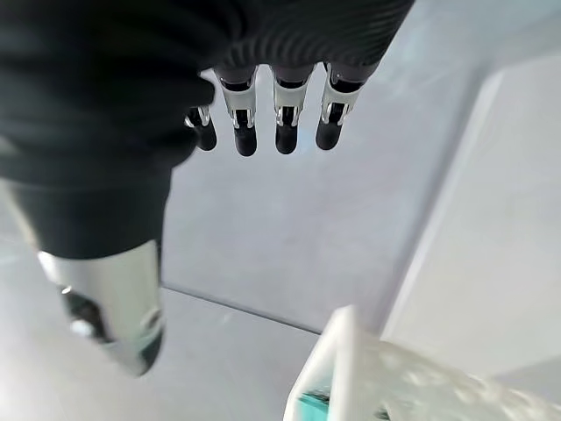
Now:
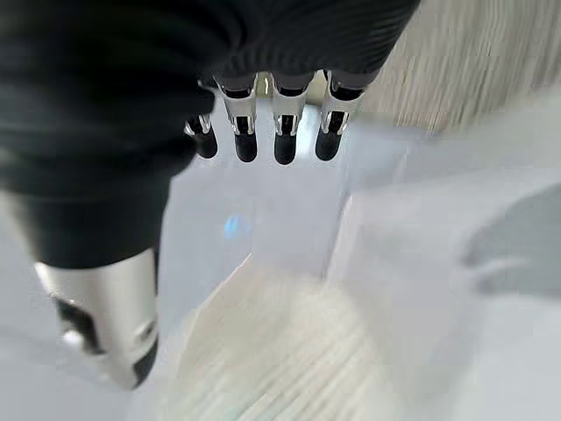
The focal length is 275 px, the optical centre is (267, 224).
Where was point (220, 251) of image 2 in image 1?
[282, 186]
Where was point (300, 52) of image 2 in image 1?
on the gripper
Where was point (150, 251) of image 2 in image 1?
on the gripper
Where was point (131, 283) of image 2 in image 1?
on the gripper
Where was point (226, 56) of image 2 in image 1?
on the gripper
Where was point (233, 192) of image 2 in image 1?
hidden
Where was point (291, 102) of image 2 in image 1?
moved
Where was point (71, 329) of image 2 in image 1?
on the gripper
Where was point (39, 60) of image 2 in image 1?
on the gripper
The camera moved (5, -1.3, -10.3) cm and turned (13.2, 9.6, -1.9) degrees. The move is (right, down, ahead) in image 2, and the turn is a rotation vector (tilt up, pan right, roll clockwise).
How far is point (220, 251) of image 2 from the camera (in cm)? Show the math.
Same point in image 1: (282, 186)
Lens distortion: small
Corrected for the turn = (282, 186) rotated by (-13.2, -9.6, 1.9) degrees = (236, 250)
Parallax in x = 236 - 220 = 16 px
Pixels from centre = 236 - 267 = -31 px
Depth = (focal length * move right - pixels from centre * move ahead) / parallax = (275 * 5 - (-31) * (-10.3)) / 16 = (1375 - 319.3) / 16 = 1055.7 / 16 = 66.0 cm
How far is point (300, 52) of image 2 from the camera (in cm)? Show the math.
Same point in image 1: it moves with the camera, so can't triangulate
Estimated depth ~ 8.0 cm
